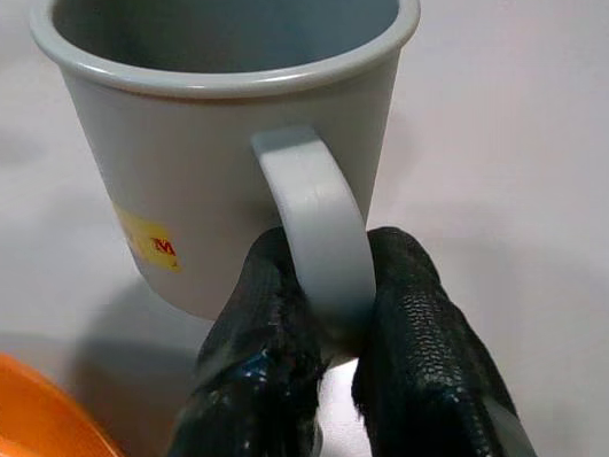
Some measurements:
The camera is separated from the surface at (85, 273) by 6.9 inches.
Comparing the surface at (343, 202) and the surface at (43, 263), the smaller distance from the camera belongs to the surface at (343, 202).
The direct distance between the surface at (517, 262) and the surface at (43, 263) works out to 7.4 inches.
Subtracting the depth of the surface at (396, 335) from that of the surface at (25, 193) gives 5.4 inches.
